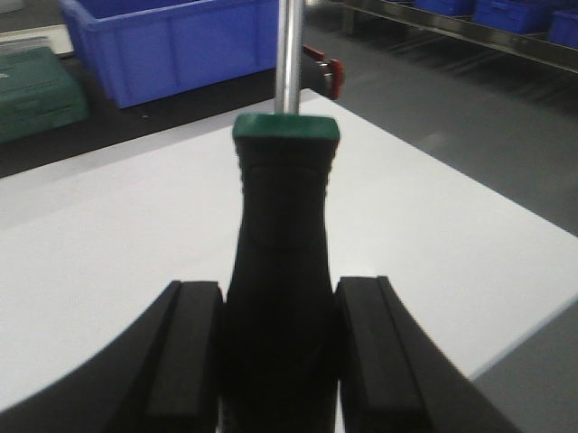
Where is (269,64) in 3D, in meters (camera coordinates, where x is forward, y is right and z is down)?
(1.019, -0.022, -0.306)

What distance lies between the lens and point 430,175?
0.745 metres

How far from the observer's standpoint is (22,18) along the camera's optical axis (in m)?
1.445

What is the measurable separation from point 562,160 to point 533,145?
0.159 metres

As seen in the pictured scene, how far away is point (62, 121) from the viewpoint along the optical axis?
0.831 meters

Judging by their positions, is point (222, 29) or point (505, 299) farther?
point (222, 29)

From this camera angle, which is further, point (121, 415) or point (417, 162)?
point (417, 162)

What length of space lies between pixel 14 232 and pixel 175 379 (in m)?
0.694

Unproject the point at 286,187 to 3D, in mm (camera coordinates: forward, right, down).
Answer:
(91, 2, -2)

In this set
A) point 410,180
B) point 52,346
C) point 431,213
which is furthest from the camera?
point 410,180

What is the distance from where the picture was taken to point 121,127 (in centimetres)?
86.5

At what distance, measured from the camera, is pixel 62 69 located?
0.869 metres

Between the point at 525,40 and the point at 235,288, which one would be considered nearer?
the point at 235,288

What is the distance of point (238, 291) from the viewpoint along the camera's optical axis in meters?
0.099

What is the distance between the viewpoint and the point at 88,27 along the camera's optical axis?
76.9 cm

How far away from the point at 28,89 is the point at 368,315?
0.871 m

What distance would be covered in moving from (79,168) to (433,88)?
2.494 m

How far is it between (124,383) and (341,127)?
84.3cm

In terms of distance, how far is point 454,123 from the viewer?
8.011 feet

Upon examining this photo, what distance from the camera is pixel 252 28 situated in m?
0.948

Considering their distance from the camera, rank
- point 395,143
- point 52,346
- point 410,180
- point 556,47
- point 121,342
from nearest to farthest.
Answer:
point 121,342 < point 52,346 < point 410,180 < point 395,143 < point 556,47

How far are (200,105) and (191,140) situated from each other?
0.112 m

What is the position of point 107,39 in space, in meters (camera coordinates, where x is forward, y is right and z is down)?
(0.802, -0.308, -0.285)
